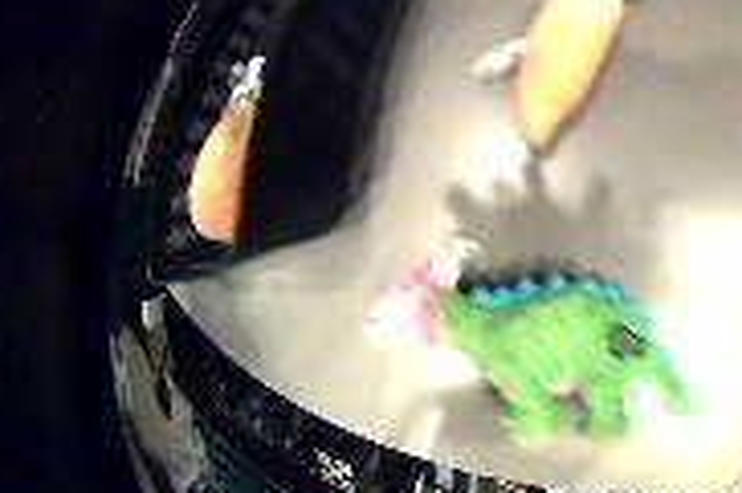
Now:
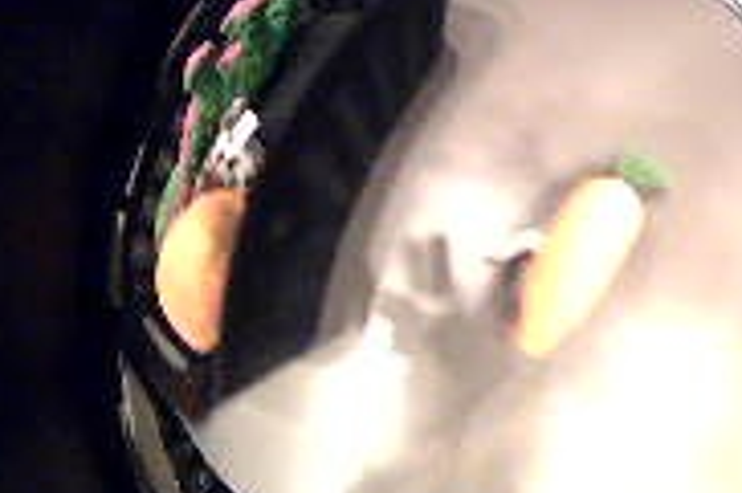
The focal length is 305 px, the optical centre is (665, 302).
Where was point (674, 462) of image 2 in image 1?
[720, 269]
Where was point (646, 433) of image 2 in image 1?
[681, 235]
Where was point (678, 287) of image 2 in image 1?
[691, 77]
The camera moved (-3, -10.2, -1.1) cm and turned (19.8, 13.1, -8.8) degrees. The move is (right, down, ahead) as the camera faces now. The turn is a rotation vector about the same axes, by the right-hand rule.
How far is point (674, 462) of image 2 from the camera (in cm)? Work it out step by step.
In image 1: (720, 269)
Lens distortion: too large to triangulate
Depth ≈ 32.0 cm
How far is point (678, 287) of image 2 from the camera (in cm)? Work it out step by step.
In image 1: (691, 77)
Lens distortion: too large to triangulate
Depth ≈ 32.9 cm
